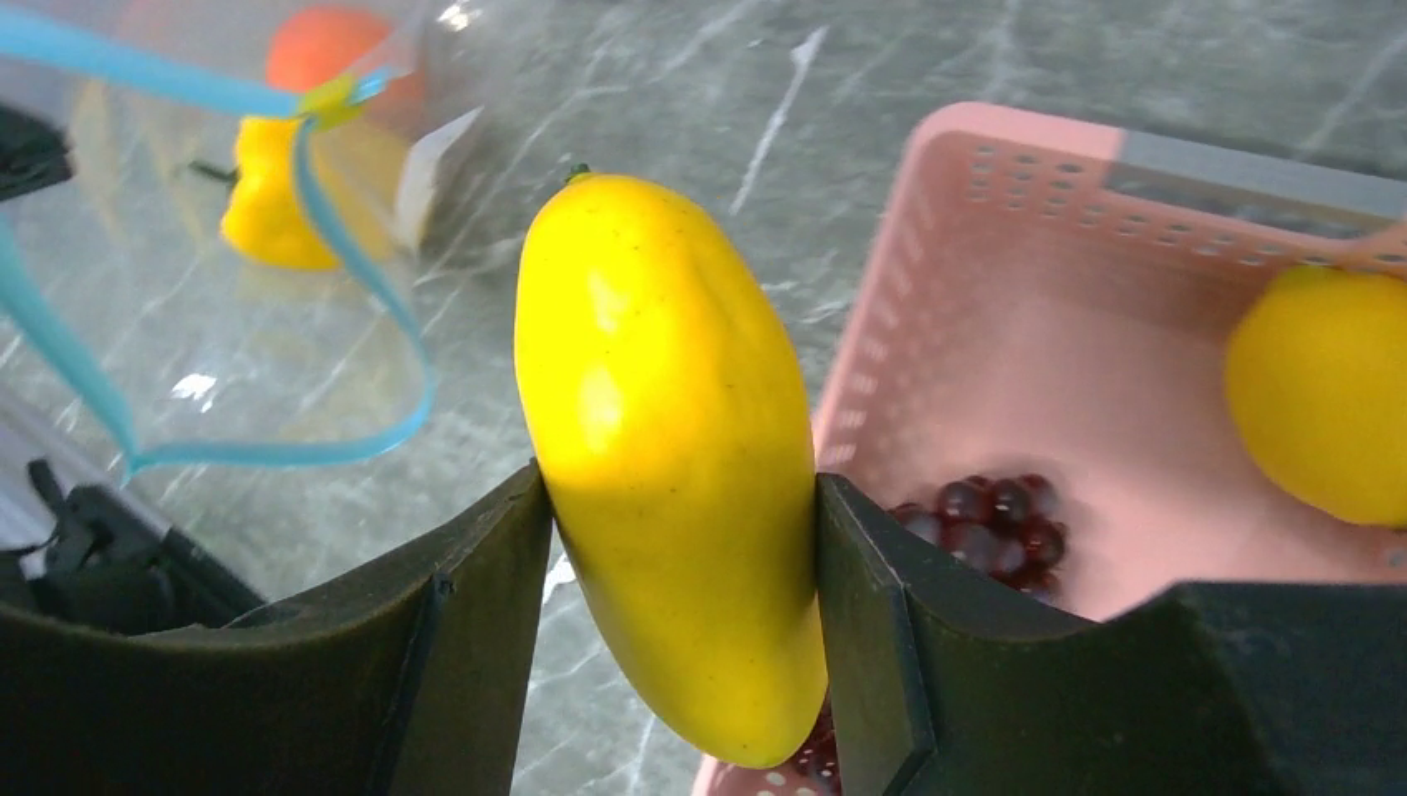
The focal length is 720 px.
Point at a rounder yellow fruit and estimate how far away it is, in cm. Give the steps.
Pixel: (1316, 349)
Endpoints: (1315, 267), (1315, 504)
Size in the image = 504 − 267 = 237 px
Physical size ≈ 8.2 cm
Depth = focal length × physical size ÷ size in the image = 720 × 8.2 ÷ 237 = 24.9 cm
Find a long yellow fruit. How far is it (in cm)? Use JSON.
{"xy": [661, 390], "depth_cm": 11.5}
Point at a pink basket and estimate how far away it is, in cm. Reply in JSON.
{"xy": [1057, 289], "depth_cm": 30.9}
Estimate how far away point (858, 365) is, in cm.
26.4
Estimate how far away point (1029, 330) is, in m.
0.31
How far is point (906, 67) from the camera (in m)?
0.33
